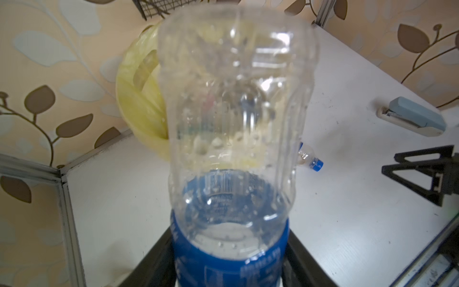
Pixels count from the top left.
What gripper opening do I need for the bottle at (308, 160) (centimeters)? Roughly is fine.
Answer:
Best guess: 5cm.
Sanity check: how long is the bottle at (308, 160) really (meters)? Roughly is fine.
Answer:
Approximately 0.07m.
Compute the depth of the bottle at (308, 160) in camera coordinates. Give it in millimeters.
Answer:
Somewhere near 418mm.
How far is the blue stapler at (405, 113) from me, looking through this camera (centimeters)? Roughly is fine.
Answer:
It's about 45cm away.
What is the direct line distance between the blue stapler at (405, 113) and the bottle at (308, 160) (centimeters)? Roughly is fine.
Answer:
roughly 31cm
